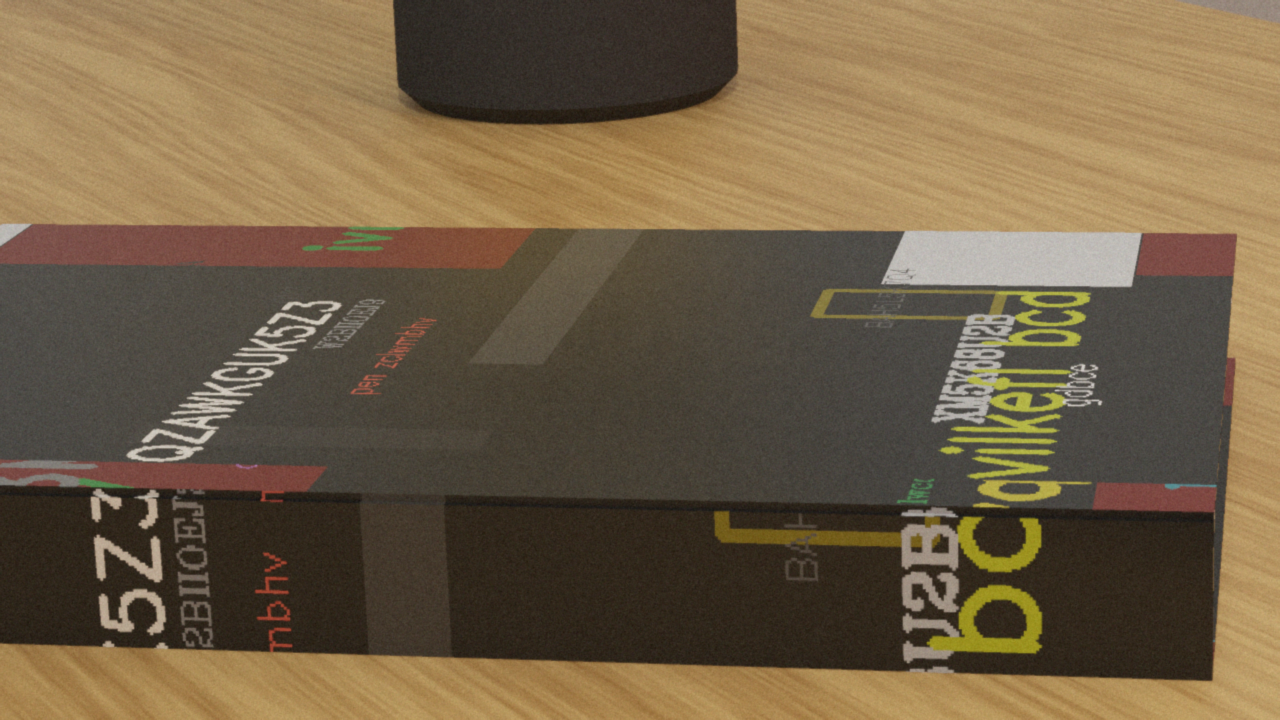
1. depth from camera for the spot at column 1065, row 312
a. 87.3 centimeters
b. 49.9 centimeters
b.
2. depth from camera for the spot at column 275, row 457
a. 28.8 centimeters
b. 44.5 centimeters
b.
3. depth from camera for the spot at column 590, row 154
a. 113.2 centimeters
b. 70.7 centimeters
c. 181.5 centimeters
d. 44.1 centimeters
b.
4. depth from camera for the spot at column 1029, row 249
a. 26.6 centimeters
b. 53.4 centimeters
b.
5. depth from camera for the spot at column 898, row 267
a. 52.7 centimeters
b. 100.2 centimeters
a.
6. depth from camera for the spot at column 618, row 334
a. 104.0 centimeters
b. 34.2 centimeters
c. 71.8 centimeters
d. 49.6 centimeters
d.
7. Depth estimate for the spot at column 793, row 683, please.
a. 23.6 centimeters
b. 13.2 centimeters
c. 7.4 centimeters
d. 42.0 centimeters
d.
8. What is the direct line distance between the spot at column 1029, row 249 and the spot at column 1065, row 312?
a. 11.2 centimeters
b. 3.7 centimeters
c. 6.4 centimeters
b.
